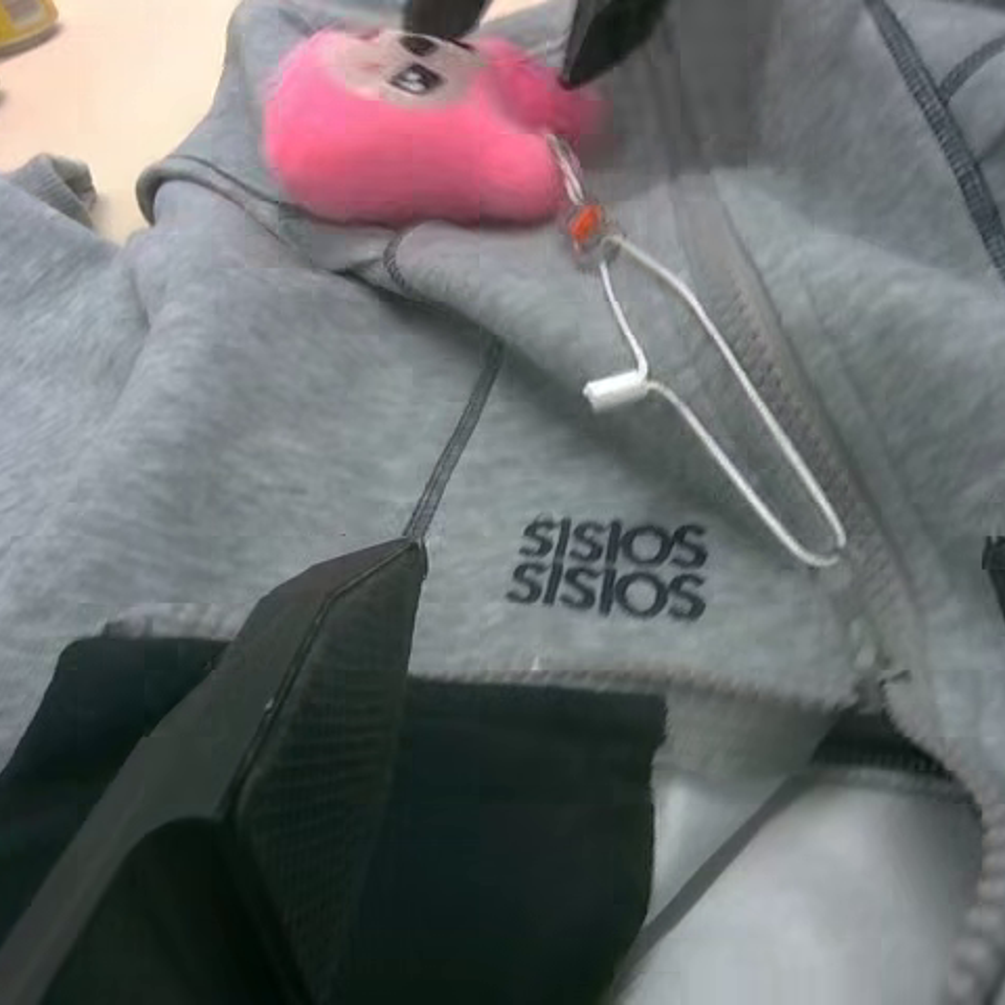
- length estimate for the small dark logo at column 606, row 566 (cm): 3.4
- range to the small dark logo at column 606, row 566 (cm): 15.0
